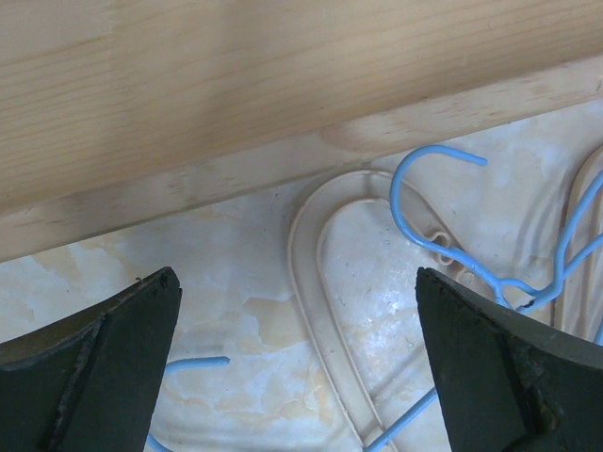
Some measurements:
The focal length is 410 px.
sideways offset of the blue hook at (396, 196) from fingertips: 4 centimeters to the right
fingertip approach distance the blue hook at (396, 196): 5 centimeters
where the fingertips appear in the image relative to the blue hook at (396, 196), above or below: below
